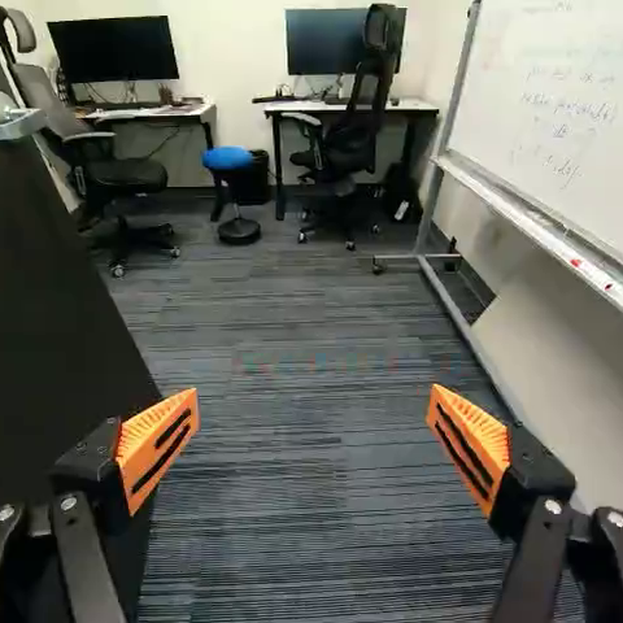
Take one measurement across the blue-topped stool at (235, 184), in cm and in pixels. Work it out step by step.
Actual span ≈ 60.9 cm
Opposite edges: (235, 147), (235, 244)
Span in the image = 244 − 147 = 97 px
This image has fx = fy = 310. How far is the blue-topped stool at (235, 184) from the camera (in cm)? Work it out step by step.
Depth = focal length × actual span ÷ span in the image = 310 × 60.9 ÷ 97 = 194.6 cm
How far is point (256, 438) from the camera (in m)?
1.125
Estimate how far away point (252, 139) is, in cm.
268.4
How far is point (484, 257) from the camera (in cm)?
167.4
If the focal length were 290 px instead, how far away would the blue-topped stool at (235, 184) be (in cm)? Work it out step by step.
Depth = focal length × actual span ÷ span in the image = 290 × 60.9 ÷ 97 = 182.1 cm
